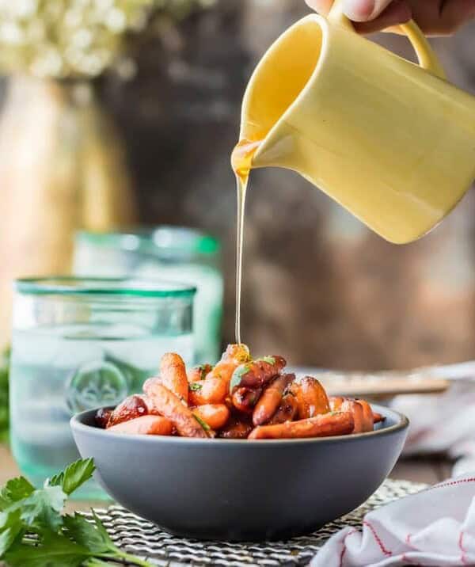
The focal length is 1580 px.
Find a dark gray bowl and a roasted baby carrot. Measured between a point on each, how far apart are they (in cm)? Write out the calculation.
Dark gray bowl: at (241, 479), depth ≈ 70.3 cm
Roasted baby carrot: at (308, 427), depth ≈ 71.7 cm
Difference in the image plane ≈ 3.7 cm
Depth difference = 71.7 − 70.3 = 1.4 cm
Total distance = √(difference in the image plane² + depth difference²) = √(3.7² + 1.4²) = 4.0 cm
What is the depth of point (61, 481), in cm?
72.8
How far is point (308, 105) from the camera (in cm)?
77.3
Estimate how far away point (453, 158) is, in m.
0.81
